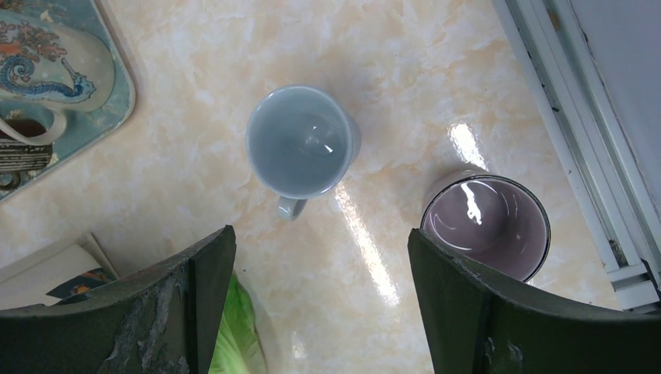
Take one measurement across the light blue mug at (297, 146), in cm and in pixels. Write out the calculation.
Real size ≈ 8.6 cm
Endpoints: (260, 102), (332, 187)
Size in the image = √((332 - 260)² + (187 - 102)²) = 111 px
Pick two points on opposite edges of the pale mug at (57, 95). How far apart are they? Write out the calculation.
Real size ≈ 12.8 cm
Endpoints: (57, 25), (57, 138)
Size in the image = 138 - 25 = 113 px
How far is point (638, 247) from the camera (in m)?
0.315
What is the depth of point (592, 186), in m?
0.316
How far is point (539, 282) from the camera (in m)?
0.319
